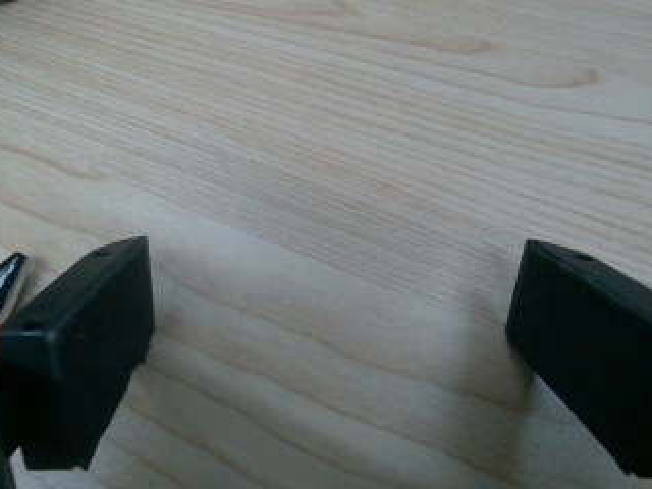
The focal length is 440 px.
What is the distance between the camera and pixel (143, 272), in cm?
about 8.2 cm
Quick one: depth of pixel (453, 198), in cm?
about 11.9 cm
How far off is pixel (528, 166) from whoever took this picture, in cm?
about 12.6 cm
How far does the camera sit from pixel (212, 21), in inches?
about 5.8 in
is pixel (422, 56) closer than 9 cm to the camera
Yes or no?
no
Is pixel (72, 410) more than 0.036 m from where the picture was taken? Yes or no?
yes
